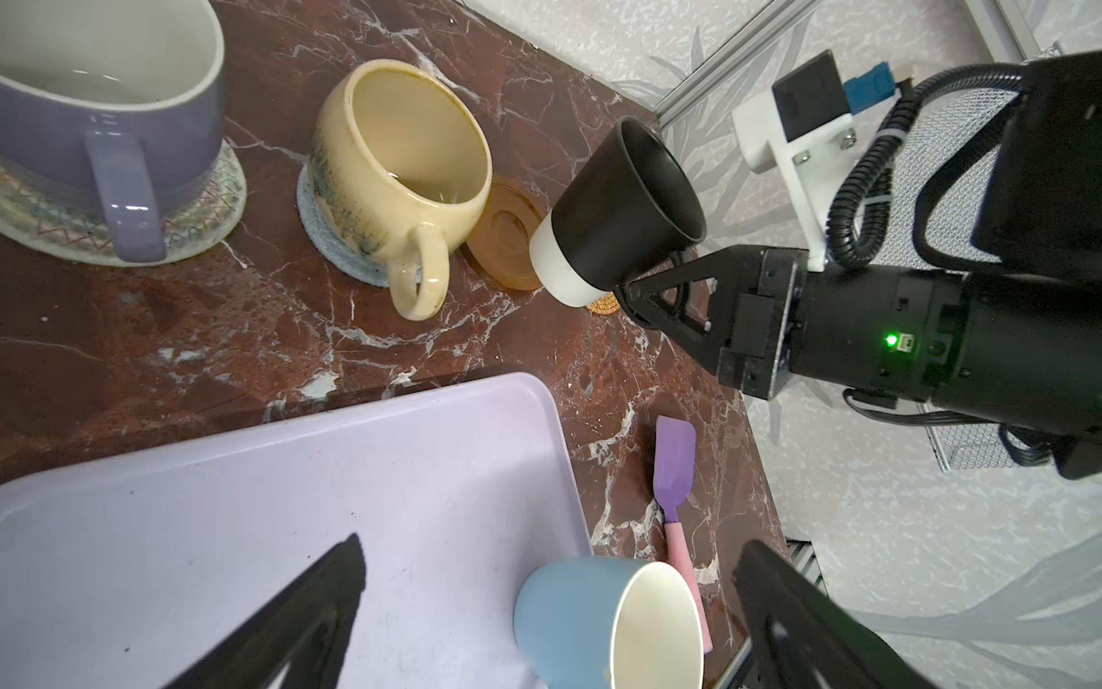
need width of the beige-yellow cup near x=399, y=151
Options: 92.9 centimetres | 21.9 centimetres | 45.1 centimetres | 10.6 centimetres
10.6 centimetres
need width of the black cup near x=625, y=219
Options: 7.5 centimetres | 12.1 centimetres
7.5 centimetres
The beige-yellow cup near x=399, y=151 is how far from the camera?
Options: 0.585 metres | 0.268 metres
0.268 metres
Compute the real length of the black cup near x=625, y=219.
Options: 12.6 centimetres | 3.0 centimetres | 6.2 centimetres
12.6 centimetres
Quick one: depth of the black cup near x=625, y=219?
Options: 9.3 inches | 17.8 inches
9.3 inches
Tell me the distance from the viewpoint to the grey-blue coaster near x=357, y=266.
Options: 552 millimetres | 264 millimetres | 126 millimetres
264 millimetres
